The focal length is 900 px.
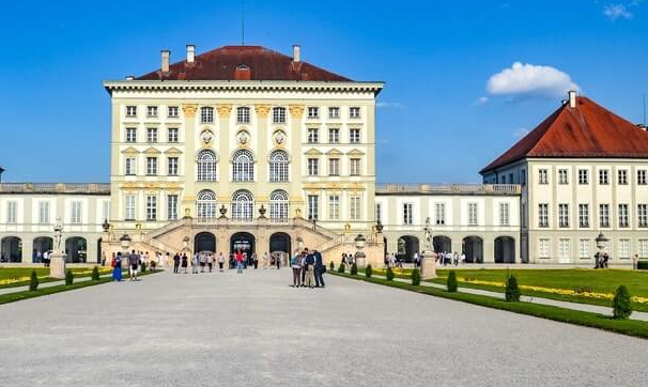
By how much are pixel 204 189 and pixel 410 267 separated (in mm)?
19302

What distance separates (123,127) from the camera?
75.5 m

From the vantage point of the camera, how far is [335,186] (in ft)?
253

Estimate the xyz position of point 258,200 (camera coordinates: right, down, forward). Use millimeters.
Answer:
(-5570, 586, 76007)

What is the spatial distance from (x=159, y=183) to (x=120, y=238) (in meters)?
10.9

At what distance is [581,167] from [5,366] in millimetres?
70259

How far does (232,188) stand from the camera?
7590cm

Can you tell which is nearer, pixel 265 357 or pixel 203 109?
pixel 265 357

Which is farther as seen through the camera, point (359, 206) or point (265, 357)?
point (359, 206)

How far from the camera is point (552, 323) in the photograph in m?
20.4

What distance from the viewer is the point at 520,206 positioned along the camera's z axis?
79204 millimetres

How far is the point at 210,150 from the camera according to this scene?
250 ft

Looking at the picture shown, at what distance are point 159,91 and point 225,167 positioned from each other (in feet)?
28.0

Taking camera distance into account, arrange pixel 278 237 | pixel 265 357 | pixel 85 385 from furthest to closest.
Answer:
pixel 278 237 → pixel 265 357 → pixel 85 385

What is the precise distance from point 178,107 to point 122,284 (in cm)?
3994

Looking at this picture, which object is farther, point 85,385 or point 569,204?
point 569,204

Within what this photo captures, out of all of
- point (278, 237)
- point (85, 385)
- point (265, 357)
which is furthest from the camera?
point (278, 237)

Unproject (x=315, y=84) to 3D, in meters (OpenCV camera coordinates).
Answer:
(-0.70, -9.24, 76.66)

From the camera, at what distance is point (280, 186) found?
76.6 metres

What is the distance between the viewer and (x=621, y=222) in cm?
7791

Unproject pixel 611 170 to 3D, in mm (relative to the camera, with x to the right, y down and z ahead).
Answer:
(23887, -1972, 77865)

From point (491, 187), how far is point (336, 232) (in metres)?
15.8

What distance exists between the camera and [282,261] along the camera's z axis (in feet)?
223
